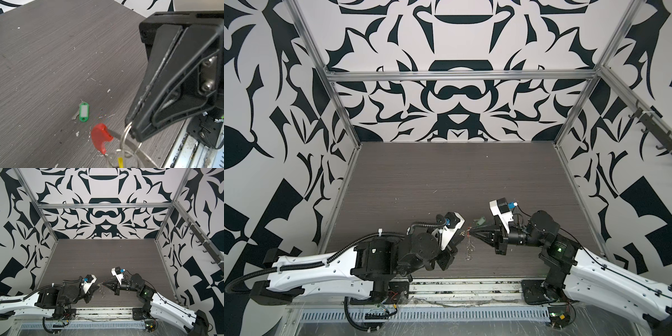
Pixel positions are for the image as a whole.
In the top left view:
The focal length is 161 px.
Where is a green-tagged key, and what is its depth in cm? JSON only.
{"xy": [84, 111], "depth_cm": 40.2}
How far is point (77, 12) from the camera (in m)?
0.655
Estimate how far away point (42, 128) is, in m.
0.370
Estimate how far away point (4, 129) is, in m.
0.359
